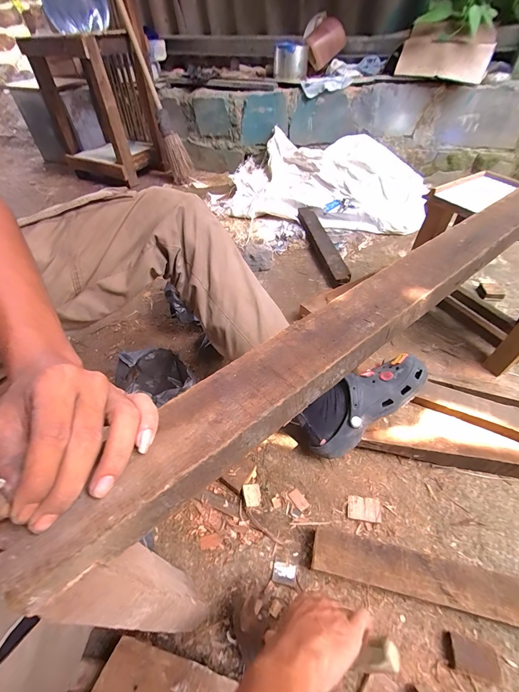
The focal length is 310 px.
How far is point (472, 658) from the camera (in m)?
0.403
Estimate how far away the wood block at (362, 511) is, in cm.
54.6
